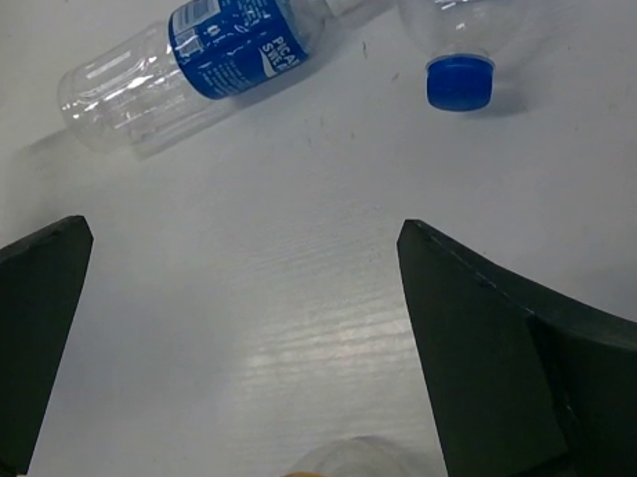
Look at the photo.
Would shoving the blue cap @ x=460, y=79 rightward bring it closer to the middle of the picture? no
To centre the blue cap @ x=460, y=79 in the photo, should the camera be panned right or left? right
